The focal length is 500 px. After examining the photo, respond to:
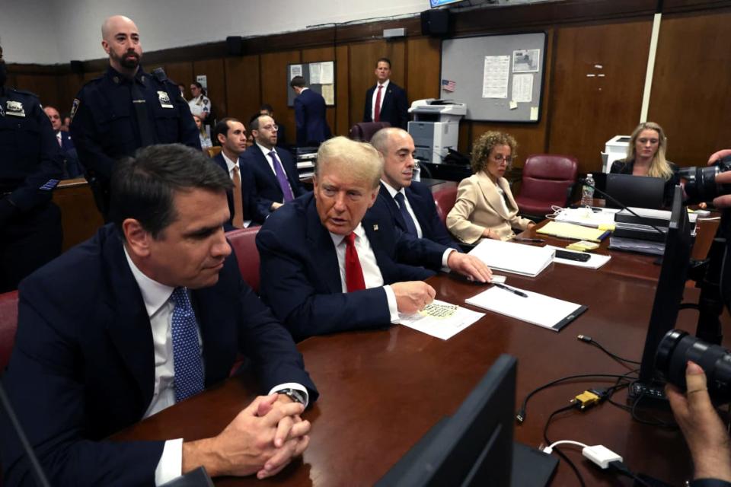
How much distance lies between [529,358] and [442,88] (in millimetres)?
5191

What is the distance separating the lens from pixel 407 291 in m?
1.46

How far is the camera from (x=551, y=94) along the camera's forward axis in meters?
5.22

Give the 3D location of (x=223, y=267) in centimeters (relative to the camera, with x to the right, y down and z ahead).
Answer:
(-37, 6, 129)

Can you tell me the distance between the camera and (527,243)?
2391mm

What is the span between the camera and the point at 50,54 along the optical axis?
11.4 metres

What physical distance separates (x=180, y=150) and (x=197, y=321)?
421 mm

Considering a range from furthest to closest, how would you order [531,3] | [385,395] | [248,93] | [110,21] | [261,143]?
[248,93]
[531,3]
[261,143]
[110,21]
[385,395]

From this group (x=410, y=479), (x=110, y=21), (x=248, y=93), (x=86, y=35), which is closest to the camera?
(x=410, y=479)

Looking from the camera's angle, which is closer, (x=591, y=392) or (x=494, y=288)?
(x=591, y=392)

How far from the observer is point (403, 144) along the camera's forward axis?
105 inches

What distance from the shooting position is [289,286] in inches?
59.5

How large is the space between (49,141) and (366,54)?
4638mm

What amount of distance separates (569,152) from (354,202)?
169 inches

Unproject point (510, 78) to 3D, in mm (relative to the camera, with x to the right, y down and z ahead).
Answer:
(1580, -1796, 5398)

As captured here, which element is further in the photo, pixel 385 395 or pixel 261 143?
pixel 261 143

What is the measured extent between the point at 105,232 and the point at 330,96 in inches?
250

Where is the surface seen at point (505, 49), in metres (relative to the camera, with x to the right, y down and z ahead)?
(1.52, -2.11, 5.38)

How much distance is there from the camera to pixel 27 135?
2.62 meters

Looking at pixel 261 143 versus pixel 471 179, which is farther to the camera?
pixel 261 143

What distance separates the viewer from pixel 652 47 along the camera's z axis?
15.0ft

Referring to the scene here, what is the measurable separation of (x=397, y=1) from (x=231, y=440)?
20.5ft

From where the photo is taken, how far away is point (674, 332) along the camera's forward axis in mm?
876
